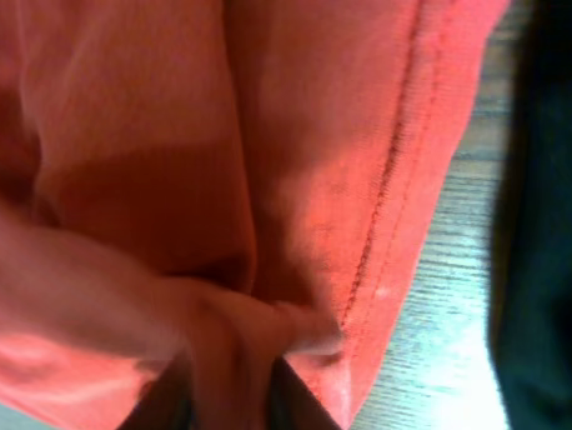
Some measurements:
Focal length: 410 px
- Give me the in-plane correction for aiming the gripper at the black garment at (562,351). Report lengths in cm.
- right: 8.3 centimetres, up: 0.1 centimetres
- In the gripper frame, what is the left/right and up/down move toward the red fabric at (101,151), in cm?
- left: 3.6 centimetres, up: 4.2 centimetres
- How much more forward travel do the fingers need to be level with the red fabric, in cm?
- 4.3 centimetres
